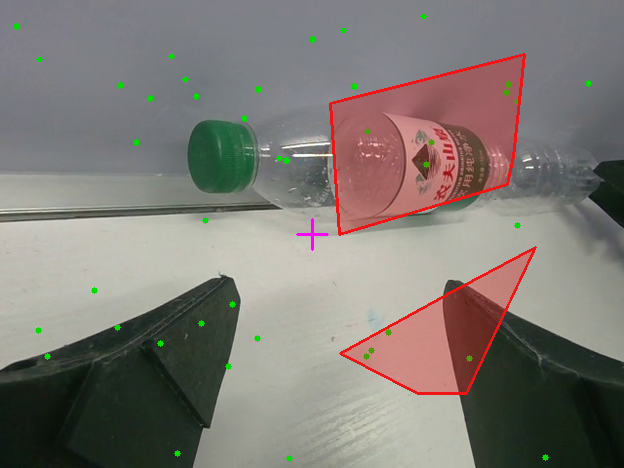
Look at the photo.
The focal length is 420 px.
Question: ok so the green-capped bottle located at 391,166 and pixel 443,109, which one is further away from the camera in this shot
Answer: pixel 443,109

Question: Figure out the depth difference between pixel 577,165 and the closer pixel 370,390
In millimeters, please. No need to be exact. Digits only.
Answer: 207

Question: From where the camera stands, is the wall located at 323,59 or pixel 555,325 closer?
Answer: wall located at 323,59

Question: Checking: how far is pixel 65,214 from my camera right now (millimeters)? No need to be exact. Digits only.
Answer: 186

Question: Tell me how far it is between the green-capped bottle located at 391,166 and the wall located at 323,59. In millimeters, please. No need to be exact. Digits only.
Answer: 64

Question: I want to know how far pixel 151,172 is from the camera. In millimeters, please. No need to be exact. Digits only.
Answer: 229

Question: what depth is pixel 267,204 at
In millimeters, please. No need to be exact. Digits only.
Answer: 249

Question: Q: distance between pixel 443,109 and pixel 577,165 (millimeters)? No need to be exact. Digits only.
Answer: 207

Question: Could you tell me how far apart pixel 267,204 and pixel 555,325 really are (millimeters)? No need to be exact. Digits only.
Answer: 245

